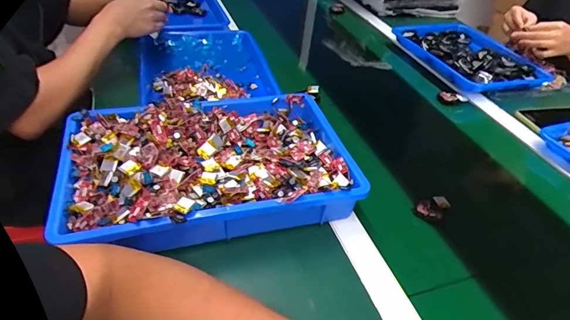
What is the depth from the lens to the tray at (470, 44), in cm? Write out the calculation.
Edge pixels: (393, 29), (552, 79)
Physical size across the line of sight ≈ 39.6 cm
Apparent size = √((552 - 393)² + (79 - 29)²) = 167 px
Focal length ≈ 400 px
Distance = focal length · physical size / apparent size = 400 · 39.6 / 167 = 94.9 cm
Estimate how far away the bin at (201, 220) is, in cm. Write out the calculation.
Edge pixels: (49, 212), (369, 181)
Physical size across the line of sight ≈ 44.9 cm
Apparent size = √((369 - 49)² + (212 - 181)²) = 321 px
Distance = focal length · physical size / apparent size = 400 · 44.9 / 321 = 56.0 cm
